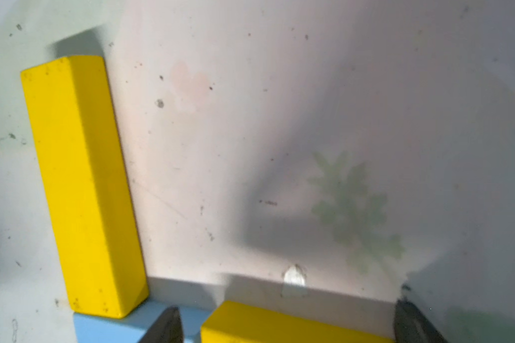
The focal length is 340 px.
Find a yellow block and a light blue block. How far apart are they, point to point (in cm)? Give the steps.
Yellow block: pixel (63, 87), depth ≈ 11.9 cm
Light blue block: pixel (107, 338), depth ≈ 13.0 cm
Difference in the image plane ≈ 9.0 cm
Depth difference = 13.0 - 11.9 = 1.1 cm
Total distance = √(difference in the image plane² + depth difference²) = √(9.0² + 1.1²) = 9.1 cm
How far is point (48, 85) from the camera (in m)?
0.123
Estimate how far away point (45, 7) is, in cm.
14.3
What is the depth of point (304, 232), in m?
0.107
